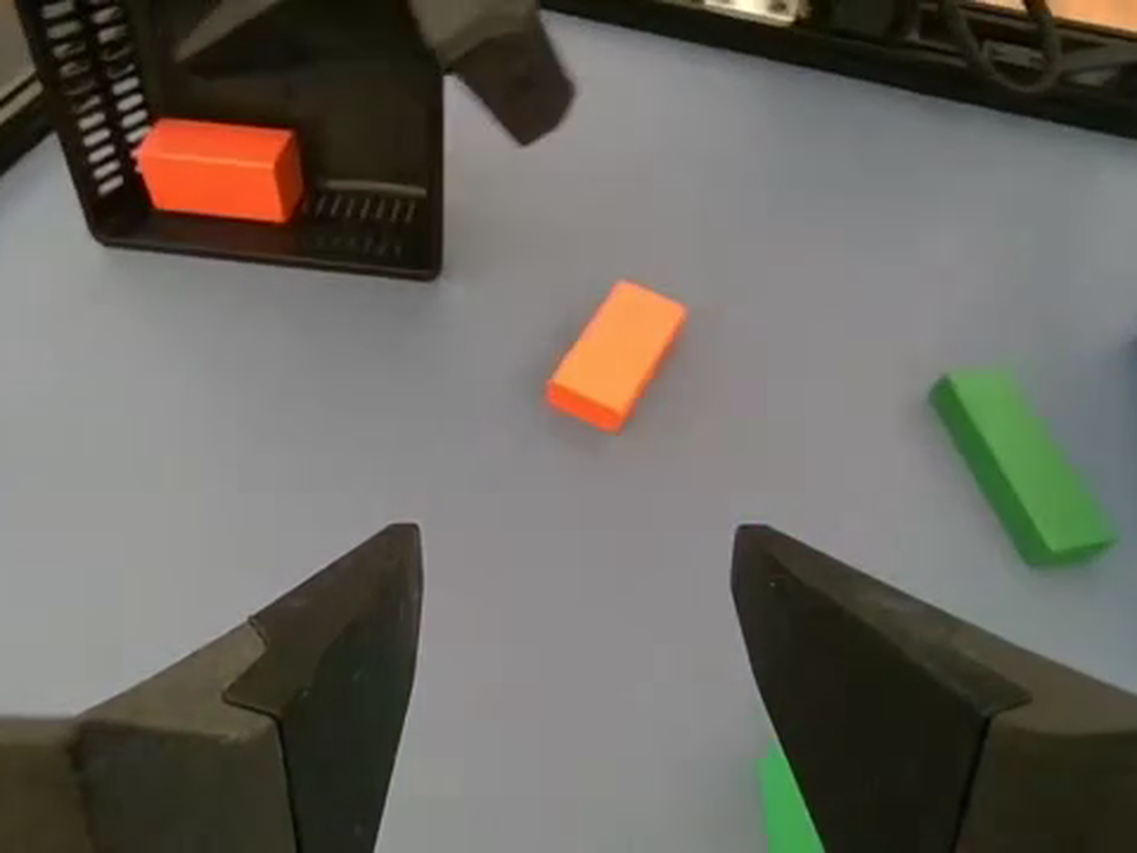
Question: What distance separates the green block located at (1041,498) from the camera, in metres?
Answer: 0.260 m

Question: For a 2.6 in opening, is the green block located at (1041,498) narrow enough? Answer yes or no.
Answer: yes

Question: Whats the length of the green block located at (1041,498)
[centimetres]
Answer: 7.7 cm

